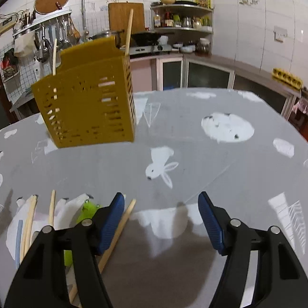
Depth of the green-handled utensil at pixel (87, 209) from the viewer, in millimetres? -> 135mm
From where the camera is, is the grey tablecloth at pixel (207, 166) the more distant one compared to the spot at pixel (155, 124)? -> nope
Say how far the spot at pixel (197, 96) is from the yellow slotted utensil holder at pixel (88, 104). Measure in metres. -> 0.260m
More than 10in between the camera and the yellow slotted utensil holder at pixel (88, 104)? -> nope
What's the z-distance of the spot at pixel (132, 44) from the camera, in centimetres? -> 116.7cm
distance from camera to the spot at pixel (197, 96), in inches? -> 13.1in
